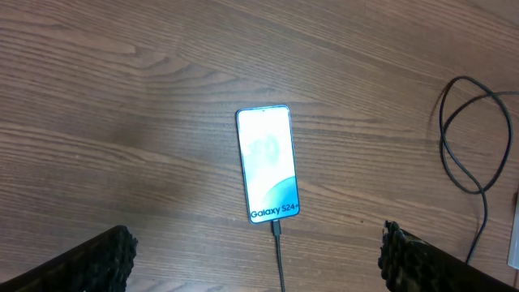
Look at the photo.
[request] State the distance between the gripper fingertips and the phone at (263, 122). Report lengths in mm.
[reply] Roughly 273mm.
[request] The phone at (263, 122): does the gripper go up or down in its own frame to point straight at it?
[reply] Down.
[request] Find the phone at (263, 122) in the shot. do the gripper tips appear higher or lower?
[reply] Lower.
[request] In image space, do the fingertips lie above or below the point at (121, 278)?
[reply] Above.
